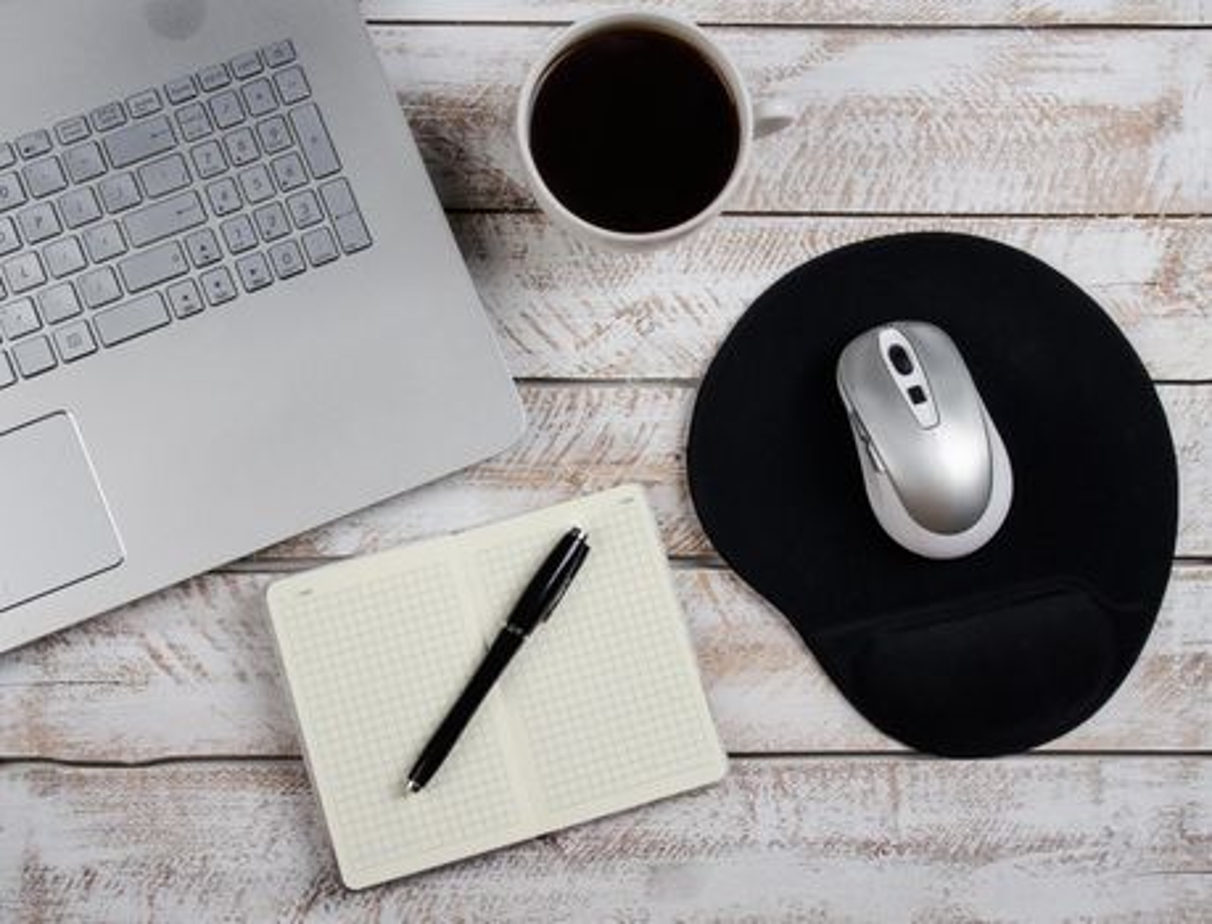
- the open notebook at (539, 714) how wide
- ~17.7 centimetres
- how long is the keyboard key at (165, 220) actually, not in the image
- ~3.3 centimetres
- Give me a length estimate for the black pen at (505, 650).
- ~13.9 centimetres
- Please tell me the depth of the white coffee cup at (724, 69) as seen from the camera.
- ~87.3 centimetres
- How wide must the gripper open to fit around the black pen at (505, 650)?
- ~1.0 centimetres
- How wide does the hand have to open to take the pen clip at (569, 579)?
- ~0.3 centimetres
